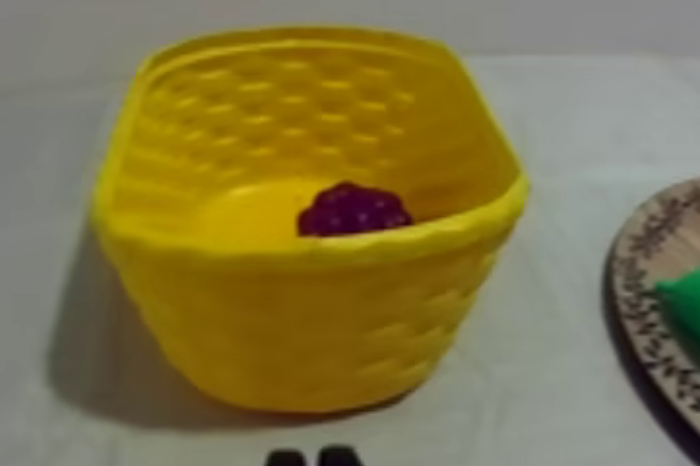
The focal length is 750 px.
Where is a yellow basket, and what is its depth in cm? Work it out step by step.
Pixel: (301, 325)
Opposite edges: (94, 219), (514, 219)
Apparent size = 514 − 94 = 420 px
True size ≈ 17.4 cm
Depth = focal length × true size ÷ apparent size = 750 × 17.4 ÷ 420 = 31.1 cm
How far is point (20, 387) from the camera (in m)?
0.388
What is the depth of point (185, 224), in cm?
46.7
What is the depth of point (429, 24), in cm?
65.3
